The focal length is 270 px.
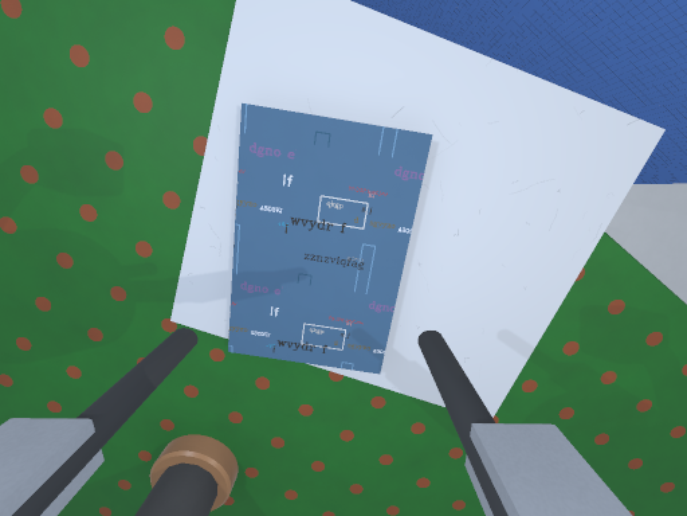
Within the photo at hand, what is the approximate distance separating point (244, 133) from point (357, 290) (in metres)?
0.16

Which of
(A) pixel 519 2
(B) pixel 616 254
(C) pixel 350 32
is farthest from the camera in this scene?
(A) pixel 519 2

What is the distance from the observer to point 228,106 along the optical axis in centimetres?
22.0

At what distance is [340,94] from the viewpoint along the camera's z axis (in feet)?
0.71

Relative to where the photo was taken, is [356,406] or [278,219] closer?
[278,219]

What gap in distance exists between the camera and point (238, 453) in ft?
1.03

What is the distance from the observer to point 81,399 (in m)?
0.30

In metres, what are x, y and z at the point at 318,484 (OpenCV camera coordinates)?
(-0.030, 0.269, 0.322)

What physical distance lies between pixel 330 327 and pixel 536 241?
201 mm

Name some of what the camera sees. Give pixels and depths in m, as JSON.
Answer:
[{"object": "book", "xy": [321, 235], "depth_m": 0.232}]

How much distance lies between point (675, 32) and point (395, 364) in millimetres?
610

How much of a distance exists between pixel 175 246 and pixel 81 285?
107 mm

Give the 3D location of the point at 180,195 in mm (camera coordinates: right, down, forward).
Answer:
(-145, -56, 242)

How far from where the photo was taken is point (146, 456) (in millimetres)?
317

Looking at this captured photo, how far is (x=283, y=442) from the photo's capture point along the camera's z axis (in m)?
0.31

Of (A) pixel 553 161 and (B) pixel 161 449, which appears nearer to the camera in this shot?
(A) pixel 553 161

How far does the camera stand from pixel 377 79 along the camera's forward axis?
21.4 centimetres

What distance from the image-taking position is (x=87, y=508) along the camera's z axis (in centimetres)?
33.9
